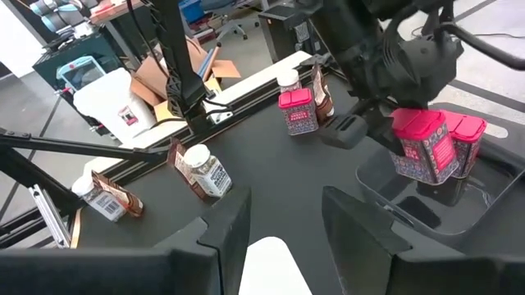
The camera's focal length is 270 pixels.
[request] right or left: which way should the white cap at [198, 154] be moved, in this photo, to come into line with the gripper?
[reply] Right
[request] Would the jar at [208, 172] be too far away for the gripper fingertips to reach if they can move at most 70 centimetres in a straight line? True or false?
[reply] False
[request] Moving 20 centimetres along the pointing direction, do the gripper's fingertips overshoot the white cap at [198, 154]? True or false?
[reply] False
